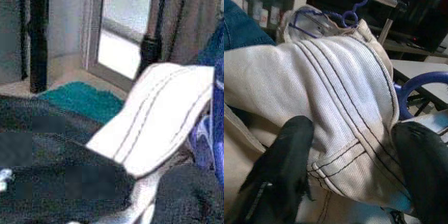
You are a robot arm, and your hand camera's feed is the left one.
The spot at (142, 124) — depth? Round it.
Approx. 14 centimetres.
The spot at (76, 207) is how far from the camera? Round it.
Approx. 12 centimetres.
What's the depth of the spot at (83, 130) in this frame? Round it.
Approx. 15 centimetres.
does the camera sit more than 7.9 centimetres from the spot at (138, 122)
Yes.
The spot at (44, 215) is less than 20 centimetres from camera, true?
Yes.
